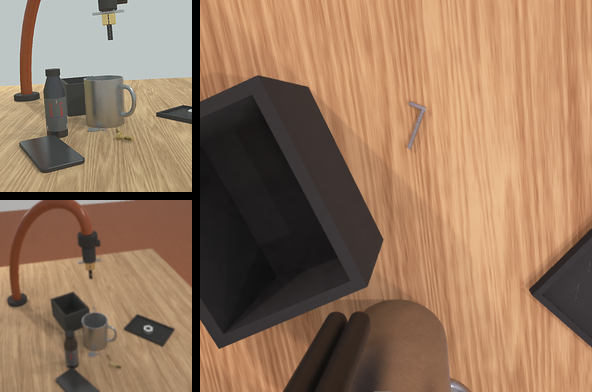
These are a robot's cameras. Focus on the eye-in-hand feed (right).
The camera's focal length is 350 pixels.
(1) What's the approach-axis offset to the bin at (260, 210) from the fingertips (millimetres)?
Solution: About 184 mm
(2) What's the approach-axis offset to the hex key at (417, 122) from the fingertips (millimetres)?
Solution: About 188 mm
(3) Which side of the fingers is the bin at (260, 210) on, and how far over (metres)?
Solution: Left by 0.123 m
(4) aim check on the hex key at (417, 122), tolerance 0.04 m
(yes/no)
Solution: No
